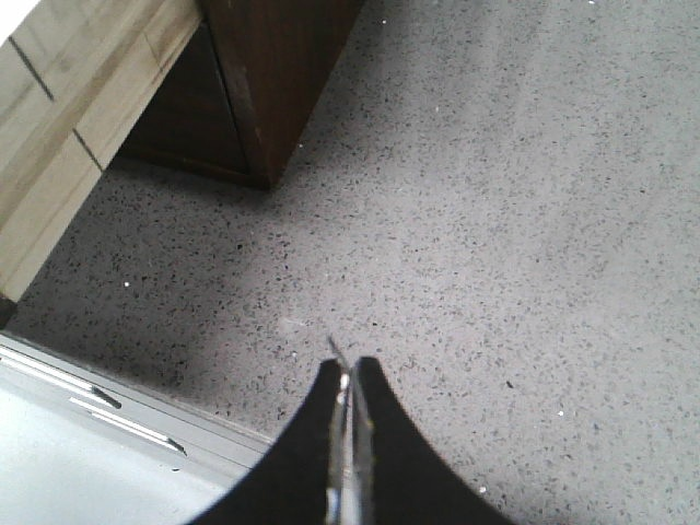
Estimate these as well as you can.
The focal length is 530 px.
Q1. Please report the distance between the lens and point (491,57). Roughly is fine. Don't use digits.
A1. Three hundred eighty-eight millimetres.

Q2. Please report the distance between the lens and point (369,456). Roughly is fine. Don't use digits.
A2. Seventy-nine millimetres.

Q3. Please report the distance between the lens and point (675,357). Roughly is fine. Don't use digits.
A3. Two hundred seventy-one millimetres.

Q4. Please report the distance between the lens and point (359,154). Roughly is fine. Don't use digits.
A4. Three hundred forty-three millimetres.

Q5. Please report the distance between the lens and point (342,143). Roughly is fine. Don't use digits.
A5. Three hundred forty-eight millimetres.

